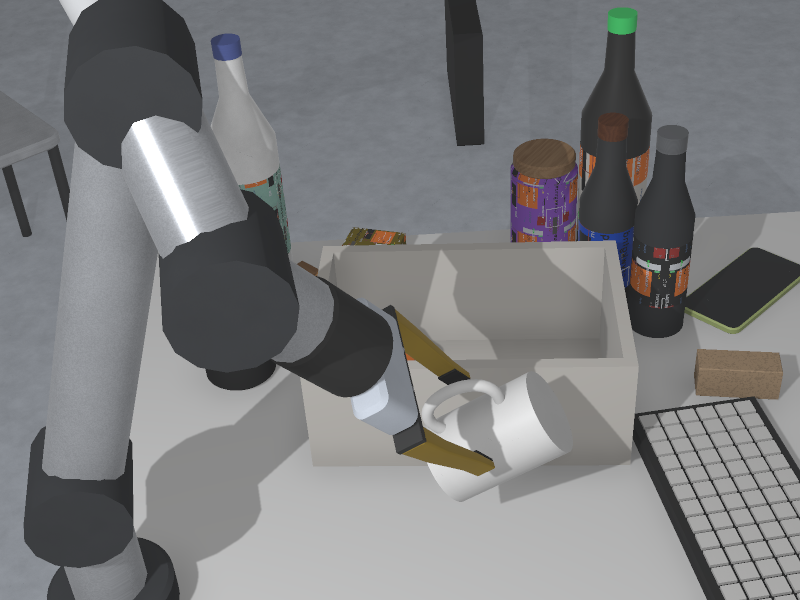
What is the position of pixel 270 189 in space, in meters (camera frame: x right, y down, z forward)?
(-0.142, -0.121, 1.241)

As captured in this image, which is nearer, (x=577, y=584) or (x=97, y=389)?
(x=97, y=389)

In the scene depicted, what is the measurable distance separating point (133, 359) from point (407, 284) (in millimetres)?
441

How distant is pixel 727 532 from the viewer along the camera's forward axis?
0.964 meters

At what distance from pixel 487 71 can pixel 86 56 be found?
11.164ft

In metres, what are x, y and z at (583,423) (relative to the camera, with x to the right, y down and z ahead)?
(0.167, 0.113, 1.030)

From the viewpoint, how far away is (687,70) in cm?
385.9

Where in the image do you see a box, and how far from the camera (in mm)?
(738, 374), 1106 mm

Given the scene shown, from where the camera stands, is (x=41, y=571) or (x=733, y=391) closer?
(x=733, y=391)

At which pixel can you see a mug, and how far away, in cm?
(499,430), 90.6 cm

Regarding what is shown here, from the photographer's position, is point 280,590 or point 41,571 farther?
point 41,571

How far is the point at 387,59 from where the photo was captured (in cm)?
407.3

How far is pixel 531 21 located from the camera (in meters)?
4.274

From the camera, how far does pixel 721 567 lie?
93.4cm

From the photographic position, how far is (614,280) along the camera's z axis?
109.2 centimetres

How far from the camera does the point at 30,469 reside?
86.6 cm

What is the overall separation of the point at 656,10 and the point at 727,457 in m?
3.549

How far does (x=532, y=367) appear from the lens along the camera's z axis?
0.994 meters

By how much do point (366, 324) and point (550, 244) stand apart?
43.8cm
